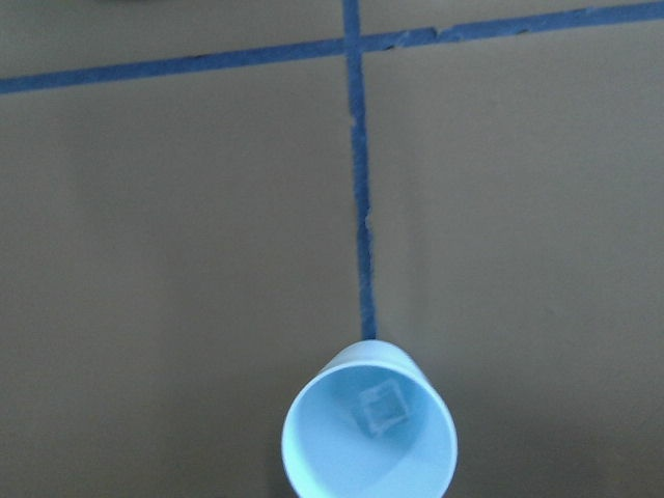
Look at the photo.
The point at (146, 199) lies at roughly 302 mm from the camera.
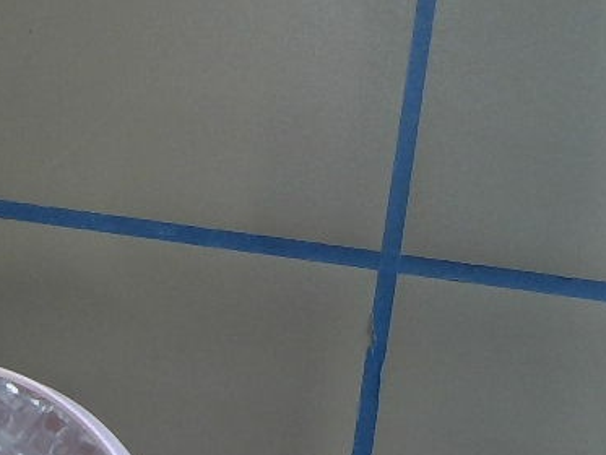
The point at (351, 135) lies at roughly 409 mm from the camera.
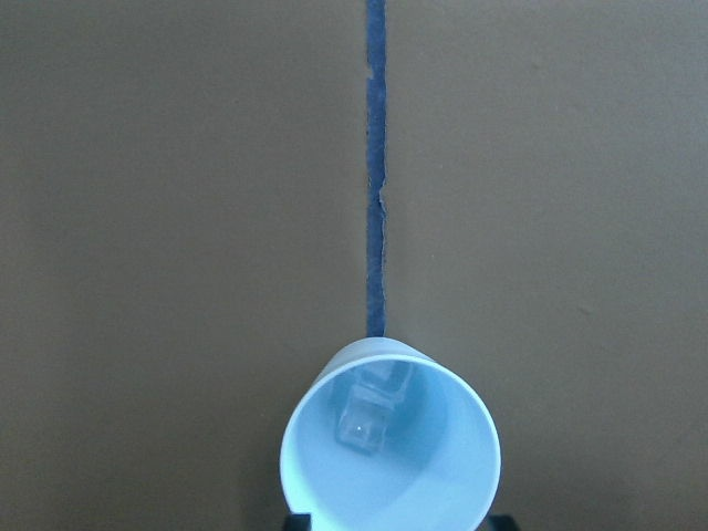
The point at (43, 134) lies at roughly 250 mm from the camera.
